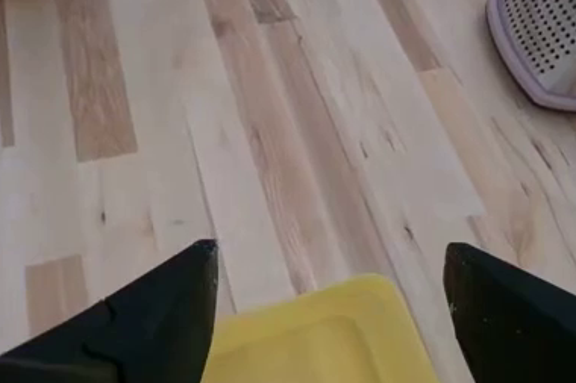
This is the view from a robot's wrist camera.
**For alignment with the metal grater @ column 561, row 6, is a left correction of the hand required? Answer yes or no.**
no

**As viewed from the wrist camera, by how much is the metal grater @ column 561, row 6 above or below the gripper's line (cm)?**
4.7 centimeters up

**tool tip to the yellow container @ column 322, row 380, distance please
Report lengths in cm.**
24.9 centimeters

**Question for the scene: gripper goes 70 centimeters ahead in its facing direction — is the metal grater @ column 561, row 6 still beyond it? Answer yes or no.**
no

